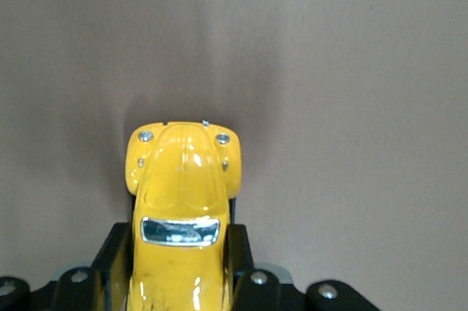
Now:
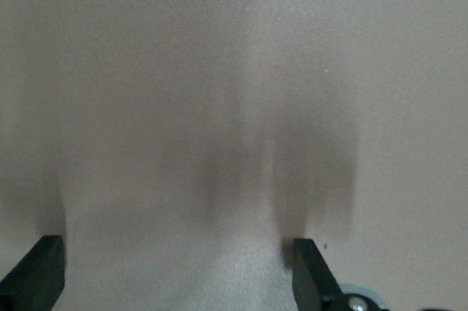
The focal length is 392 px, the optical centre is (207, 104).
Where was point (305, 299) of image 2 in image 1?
on the gripper
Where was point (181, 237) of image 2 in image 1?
out of view
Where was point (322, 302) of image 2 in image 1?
on the gripper
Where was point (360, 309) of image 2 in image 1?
on the gripper
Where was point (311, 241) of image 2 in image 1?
on the gripper
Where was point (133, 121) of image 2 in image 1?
out of view
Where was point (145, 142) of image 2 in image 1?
out of view
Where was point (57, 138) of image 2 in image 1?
out of view
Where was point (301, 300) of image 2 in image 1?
on the gripper
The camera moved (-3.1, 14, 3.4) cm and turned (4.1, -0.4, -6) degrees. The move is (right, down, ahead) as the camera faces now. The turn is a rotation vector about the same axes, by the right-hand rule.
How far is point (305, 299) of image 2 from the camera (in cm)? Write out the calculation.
Same point in image 1: it moves with the camera, so can't triangulate
Estimated depth ≈ 12.7 cm
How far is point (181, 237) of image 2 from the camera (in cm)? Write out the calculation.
Same point in image 1: out of view, so can't triangulate
Estimated depth ≈ 14.7 cm
